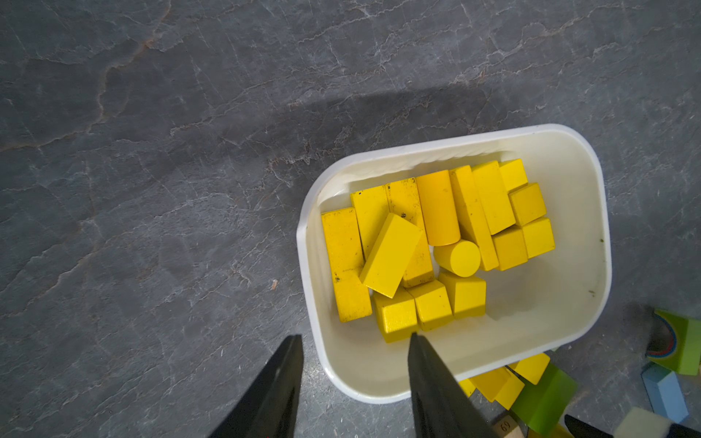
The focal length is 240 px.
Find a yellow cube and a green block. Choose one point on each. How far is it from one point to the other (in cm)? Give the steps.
Yellow cube: pixel (527, 198), depth ≈ 22.2 cm
Green block: pixel (544, 399), depth ≈ 23.9 cm
Gap in the image plane ≈ 18.6 cm
Depth gap = 23.9 - 22.2 = 1.7 cm
Total distance = √(gap in the image plane² + depth gap²) = √(18.6² + 1.7²) = 18.7 cm
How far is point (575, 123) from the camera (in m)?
0.266
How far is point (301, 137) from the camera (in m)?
0.217
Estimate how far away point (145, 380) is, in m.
0.201
